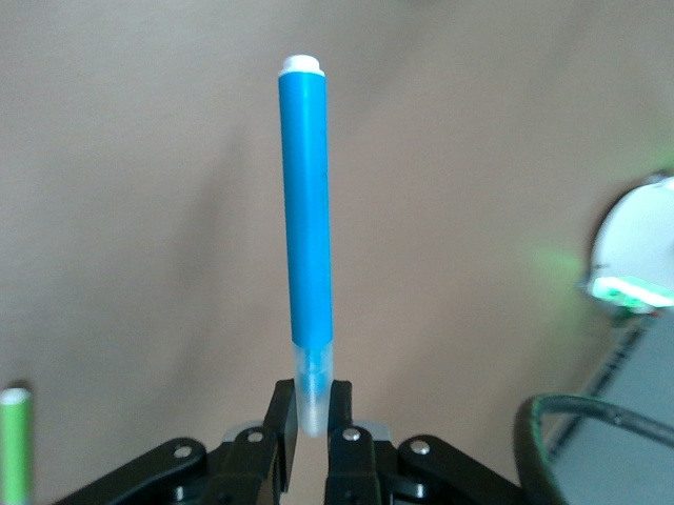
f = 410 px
[INFO] physical length of the blue marker: 12.7 cm.
[INFO] the blue marker - width: 1.4 cm.
